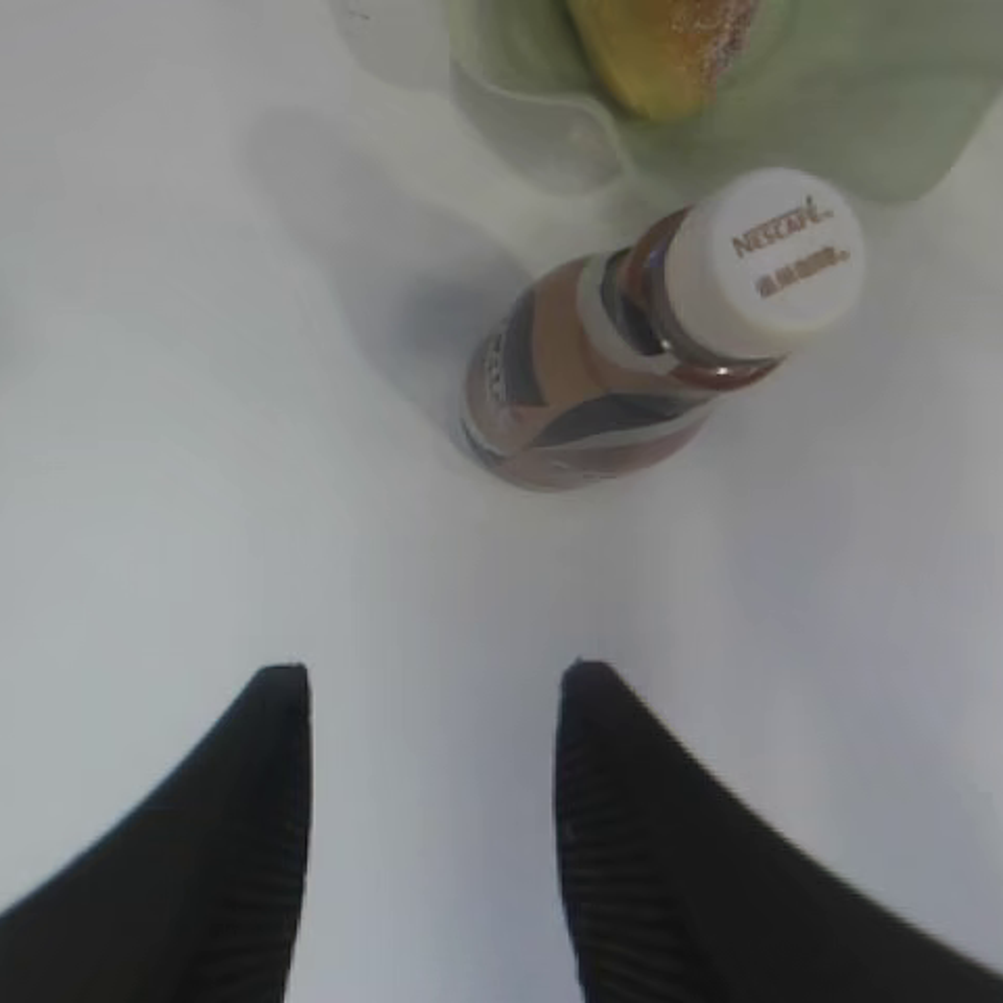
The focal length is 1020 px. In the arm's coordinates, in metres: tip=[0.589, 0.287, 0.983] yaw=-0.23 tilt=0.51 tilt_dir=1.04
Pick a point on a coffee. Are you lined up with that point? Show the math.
Coffee: pixel (625, 366)
Where the gripper would land: (317, 640)
Offset right in the image ~ 0.057 m
Offset up in the image ~ 0.065 m
Image right, in the arm's axes = (cos(yaw), sin(yaw)) = (cos(-0.23), sin(-0.23)) = (0.974, -0.228)
Image up, in the arm's axes = (-sin(yaw), cos(yaw)) = (0.228, 0.974)
Move = offset right * image right + offset up * image up = 0.057 * (0.974, -0.228) + 0.065 * (0.228, 0.974) = (0.070, 0.050) m
Goal = tip + move = (0.589, 0.287) + (0.070, 0.050) = (0.659, 0.337) m
Length of the move = sqrt(0.070**2 + 0.050**2) = 0.086 m
Lined up (within 0.02 m)? 0.086 >= 0.02, so no
